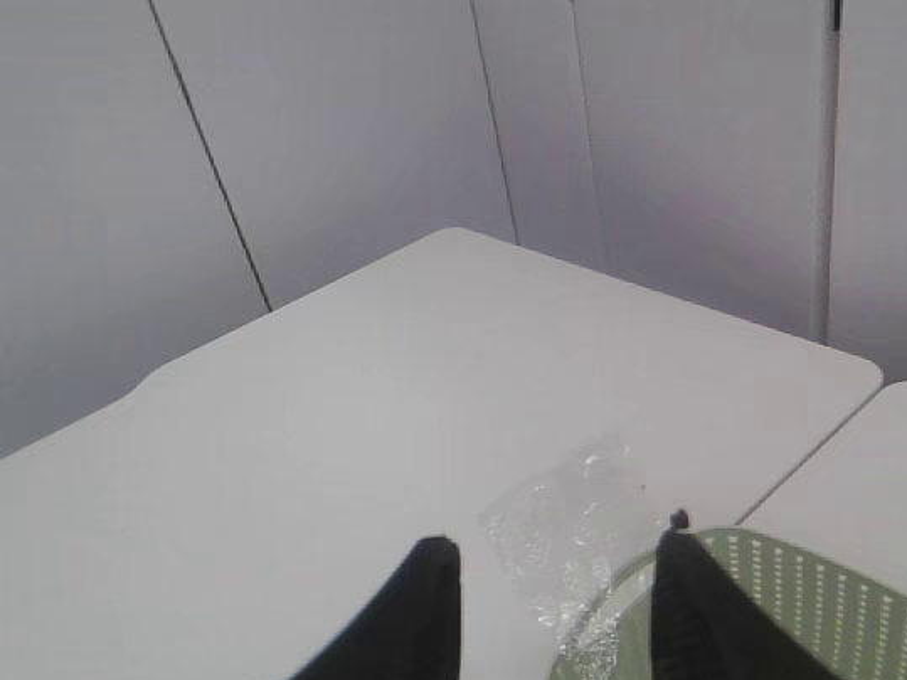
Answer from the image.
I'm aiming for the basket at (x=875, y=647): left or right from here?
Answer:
For the basket at (x=875, y=647), it's right.
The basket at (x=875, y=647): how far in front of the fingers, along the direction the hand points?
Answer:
The basket at (x=875, y=647) is 23.0 centimetres ahead.
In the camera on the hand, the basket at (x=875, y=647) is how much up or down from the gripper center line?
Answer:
Move 19.0 centimetres down.
